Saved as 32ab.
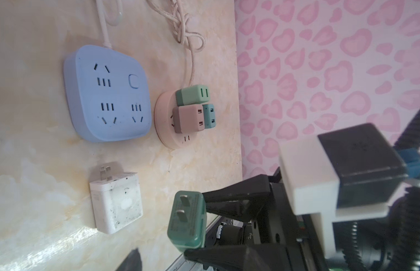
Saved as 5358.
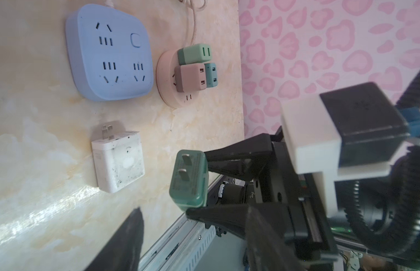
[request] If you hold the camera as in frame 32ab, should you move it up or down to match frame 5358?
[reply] down
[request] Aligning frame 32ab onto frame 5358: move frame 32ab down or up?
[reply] up
